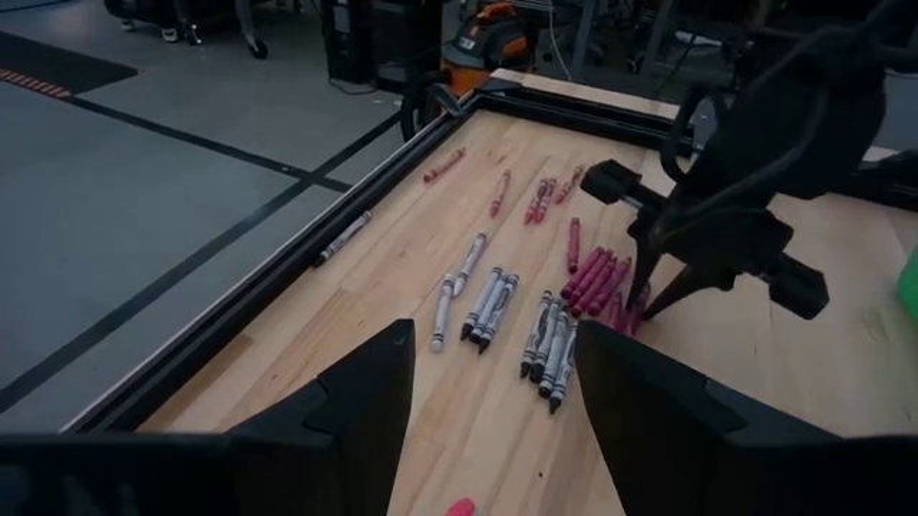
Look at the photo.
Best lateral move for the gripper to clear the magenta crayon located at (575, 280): left.
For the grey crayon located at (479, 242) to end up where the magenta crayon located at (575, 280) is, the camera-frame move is 84mm to the right, 34mm down and 31mm back.
